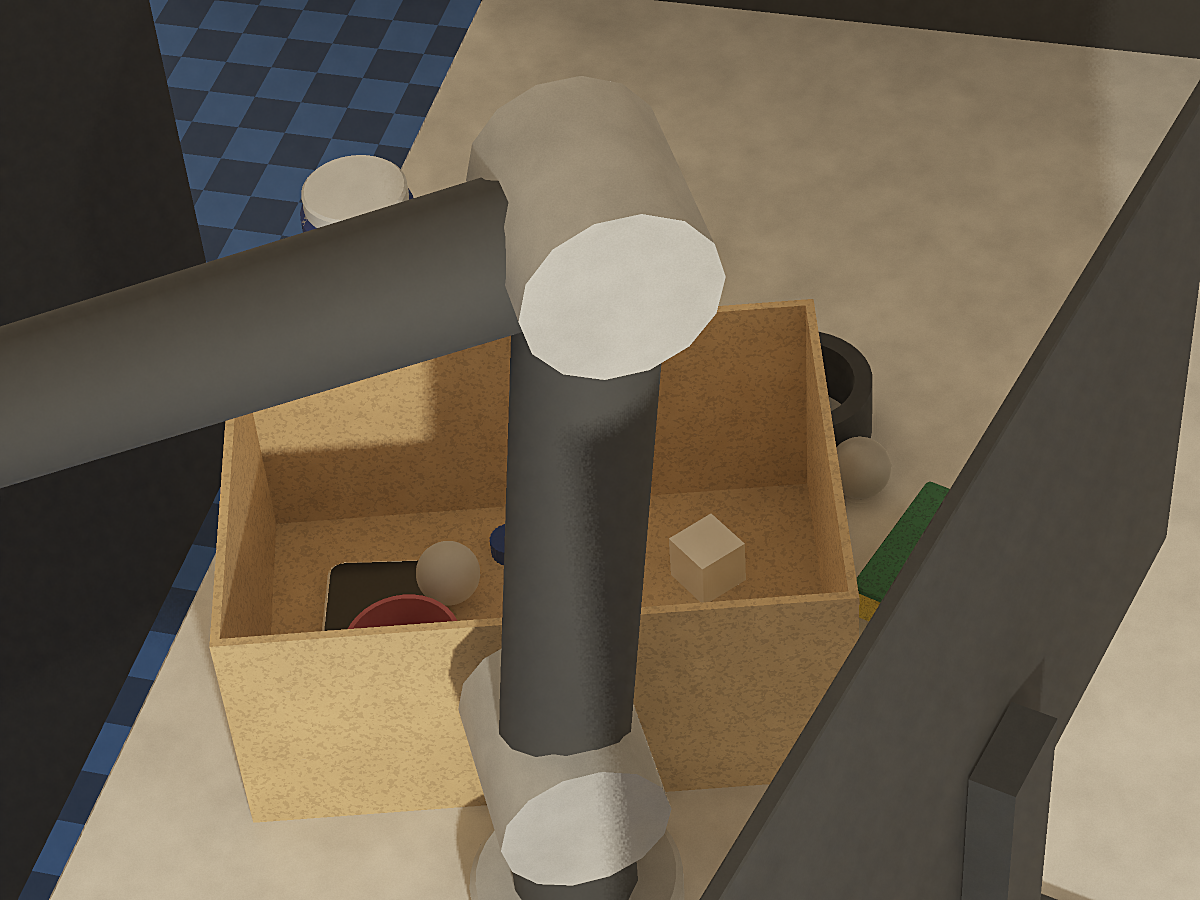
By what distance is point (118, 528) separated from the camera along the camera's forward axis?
2563mm

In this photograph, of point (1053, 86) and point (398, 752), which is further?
point (1053, 86)

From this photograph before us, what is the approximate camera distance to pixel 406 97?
325.2 centimetres

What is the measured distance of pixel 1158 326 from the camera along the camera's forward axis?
1.423 m

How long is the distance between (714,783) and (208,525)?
1182 millimetres

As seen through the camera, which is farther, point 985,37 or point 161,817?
point 985,37

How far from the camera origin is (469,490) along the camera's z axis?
73.44 inches

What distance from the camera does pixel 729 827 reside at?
66.09 inches

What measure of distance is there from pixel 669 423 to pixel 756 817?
0.785 metres

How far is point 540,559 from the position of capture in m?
1.381

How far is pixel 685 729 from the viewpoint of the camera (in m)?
1.658

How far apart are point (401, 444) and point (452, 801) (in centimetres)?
26.4

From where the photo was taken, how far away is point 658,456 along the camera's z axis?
1851mm

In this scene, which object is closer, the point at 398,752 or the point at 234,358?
the point at 234,358

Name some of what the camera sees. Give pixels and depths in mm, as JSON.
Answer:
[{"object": "ball", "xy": [863, 467], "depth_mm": 1837}]

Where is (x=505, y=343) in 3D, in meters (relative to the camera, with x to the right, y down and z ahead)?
(-0.062, -0.069, 1.769)

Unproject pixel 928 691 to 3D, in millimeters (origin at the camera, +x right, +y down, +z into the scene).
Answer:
(148, 109, 1223)

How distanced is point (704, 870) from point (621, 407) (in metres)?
0.450
